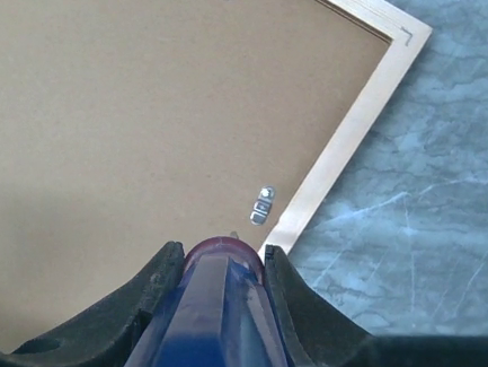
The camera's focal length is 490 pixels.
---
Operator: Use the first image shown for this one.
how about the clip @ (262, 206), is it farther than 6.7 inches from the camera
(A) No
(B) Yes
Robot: B
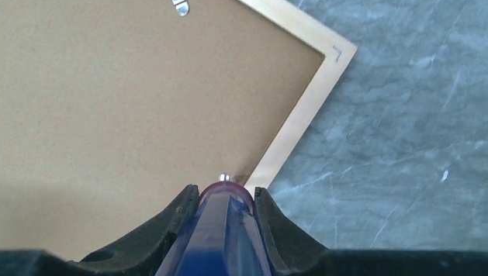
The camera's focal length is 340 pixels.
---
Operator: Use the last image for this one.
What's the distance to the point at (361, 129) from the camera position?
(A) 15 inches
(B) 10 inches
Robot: B
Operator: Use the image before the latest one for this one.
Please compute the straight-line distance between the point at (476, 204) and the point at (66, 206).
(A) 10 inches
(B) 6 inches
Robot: A
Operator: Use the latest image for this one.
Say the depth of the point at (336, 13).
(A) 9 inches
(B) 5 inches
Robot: A
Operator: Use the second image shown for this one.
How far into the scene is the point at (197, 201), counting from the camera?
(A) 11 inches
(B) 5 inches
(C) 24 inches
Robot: B
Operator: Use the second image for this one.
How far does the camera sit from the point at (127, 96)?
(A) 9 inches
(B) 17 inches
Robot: A
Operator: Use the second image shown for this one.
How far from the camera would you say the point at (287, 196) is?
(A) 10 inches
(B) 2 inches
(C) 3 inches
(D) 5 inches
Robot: A
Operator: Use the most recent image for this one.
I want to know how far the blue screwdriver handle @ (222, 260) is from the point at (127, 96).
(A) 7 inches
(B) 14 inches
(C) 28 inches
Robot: A
